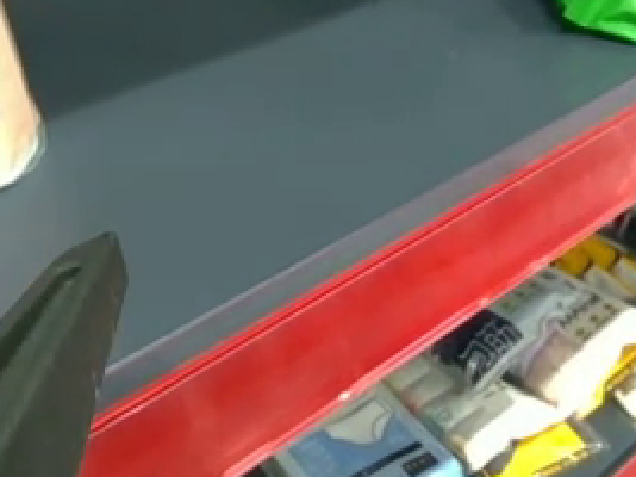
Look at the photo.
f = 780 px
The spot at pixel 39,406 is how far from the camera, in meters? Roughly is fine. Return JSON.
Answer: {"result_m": 0.09}
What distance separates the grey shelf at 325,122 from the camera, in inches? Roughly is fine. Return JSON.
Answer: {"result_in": 12}
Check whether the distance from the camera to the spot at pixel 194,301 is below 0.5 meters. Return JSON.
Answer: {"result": true}
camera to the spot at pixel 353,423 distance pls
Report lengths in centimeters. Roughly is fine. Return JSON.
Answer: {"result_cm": 64}
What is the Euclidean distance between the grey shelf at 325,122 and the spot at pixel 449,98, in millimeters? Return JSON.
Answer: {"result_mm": 53}
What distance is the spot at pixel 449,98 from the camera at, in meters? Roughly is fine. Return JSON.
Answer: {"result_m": 0.32}
